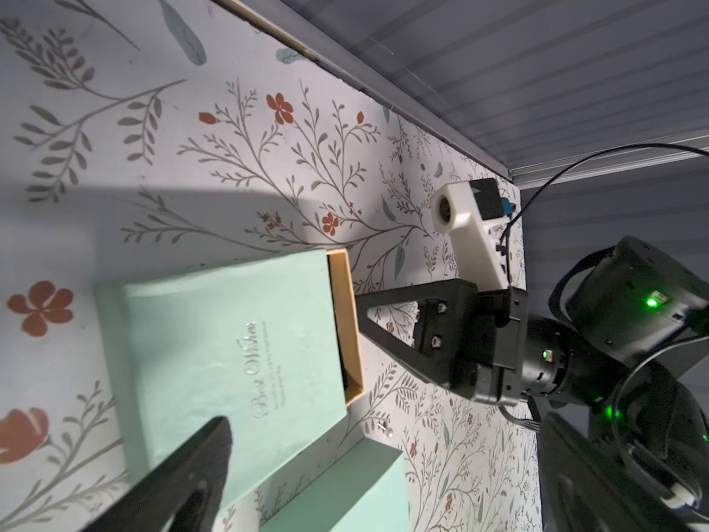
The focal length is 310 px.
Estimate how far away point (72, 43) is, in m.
0.12
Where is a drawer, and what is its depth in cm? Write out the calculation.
Location: (347, 322)
Edge pixels: (337, 249), (356, 399)
Apparent span = √((356 - 337)² + (399 - 249)²) = 151 px
True span ≈ 8.6 cm
Depth = focal length · true span / apparent span = 310 · 8.6 / 151 = 17.7 cm
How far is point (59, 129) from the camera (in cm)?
11.8
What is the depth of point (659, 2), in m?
0.25
